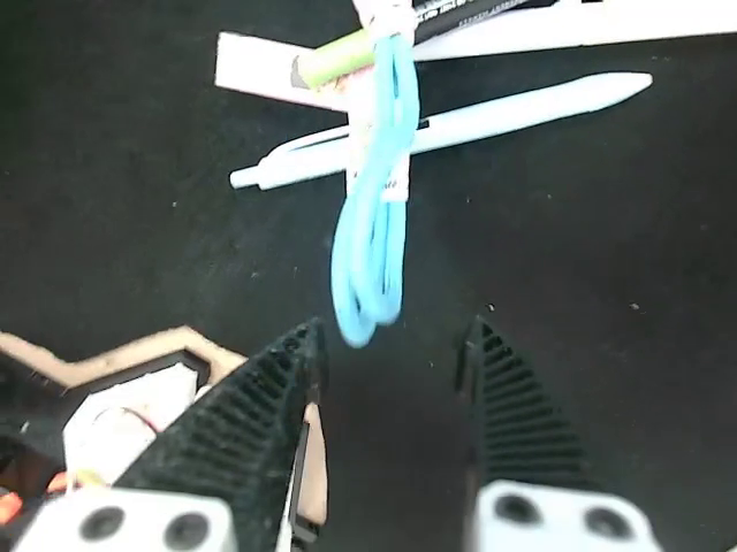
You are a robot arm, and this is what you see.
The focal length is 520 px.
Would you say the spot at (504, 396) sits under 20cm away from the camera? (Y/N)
Y
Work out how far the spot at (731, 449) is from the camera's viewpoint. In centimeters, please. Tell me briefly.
25.0cm.
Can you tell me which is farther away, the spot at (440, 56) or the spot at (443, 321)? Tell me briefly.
The spot at (443, 321) is farther.
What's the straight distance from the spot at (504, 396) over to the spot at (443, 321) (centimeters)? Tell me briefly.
Estimated: 11.8cm.
